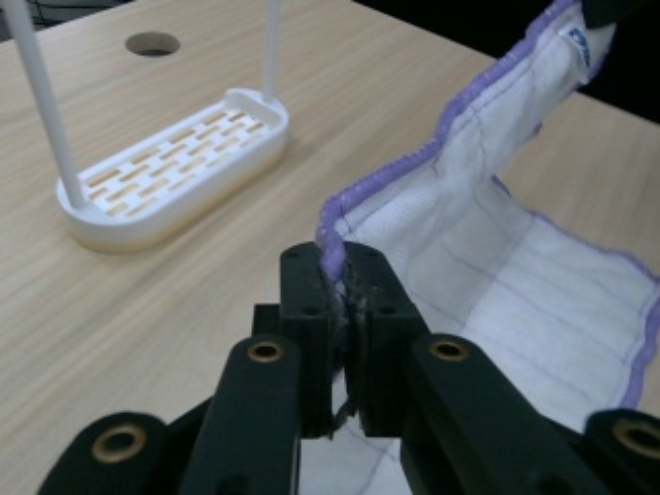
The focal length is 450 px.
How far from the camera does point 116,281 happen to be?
0.231m

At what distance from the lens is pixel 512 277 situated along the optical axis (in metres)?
0.288

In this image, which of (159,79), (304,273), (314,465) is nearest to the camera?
(304,273)

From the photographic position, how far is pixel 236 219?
0.904ft

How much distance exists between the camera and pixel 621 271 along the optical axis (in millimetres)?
308

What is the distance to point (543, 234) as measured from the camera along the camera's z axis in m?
0.319

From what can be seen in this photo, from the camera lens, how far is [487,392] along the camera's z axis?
0.063m

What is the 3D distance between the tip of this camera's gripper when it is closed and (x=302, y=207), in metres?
0.184

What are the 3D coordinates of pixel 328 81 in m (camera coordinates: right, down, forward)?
(-0.002, -0.150, 0.405)

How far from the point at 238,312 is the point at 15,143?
20.1 centimetres

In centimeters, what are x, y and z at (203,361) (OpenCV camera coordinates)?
(-6.2, 5.5, 21.2)

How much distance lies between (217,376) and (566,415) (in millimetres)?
174

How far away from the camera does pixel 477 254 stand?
295mm

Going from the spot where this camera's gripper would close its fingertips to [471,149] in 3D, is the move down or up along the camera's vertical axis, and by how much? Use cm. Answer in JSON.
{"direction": "up", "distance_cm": 4.4}

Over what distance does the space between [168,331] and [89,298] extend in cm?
4.6

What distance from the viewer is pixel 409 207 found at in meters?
0.148

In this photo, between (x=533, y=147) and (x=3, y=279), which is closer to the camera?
(x=3, y=279)

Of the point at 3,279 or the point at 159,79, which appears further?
the point at 159,79

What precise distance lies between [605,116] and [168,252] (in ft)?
1.381

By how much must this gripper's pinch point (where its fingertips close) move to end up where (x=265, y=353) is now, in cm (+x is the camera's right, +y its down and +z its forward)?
(-1.1, 1.0, -4.3)

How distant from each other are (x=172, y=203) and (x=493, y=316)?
194 millimetres

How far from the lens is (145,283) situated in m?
0.234

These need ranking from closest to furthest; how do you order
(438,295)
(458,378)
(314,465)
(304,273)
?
(458,378), (304,273), (314,465), (438,295)

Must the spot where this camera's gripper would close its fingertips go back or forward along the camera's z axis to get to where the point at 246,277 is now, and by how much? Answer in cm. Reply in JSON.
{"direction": "forward", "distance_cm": 13.5}

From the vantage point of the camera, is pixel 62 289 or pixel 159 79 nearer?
pixel 62 289

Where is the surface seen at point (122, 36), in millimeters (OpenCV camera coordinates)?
(-193, -197, 399)

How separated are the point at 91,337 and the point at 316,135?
218mm
